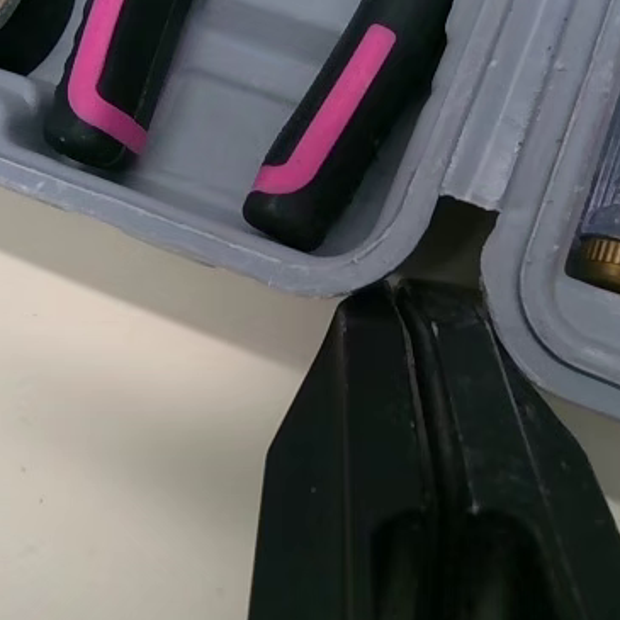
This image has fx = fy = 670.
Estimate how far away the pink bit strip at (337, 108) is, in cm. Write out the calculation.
True span ≈ 2.7 cm
Edges: (272, 194), (394, 35)
Span in the image = √((394 − 272)² + (194 − 35)²) = 200 px
Distance from the camera = focal length × true span / span in the image = 670 × 2.7 / 200 = 9.0 cm
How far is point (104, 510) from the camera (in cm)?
9.8
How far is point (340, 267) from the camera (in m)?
0.08
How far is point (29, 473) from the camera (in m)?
0.10
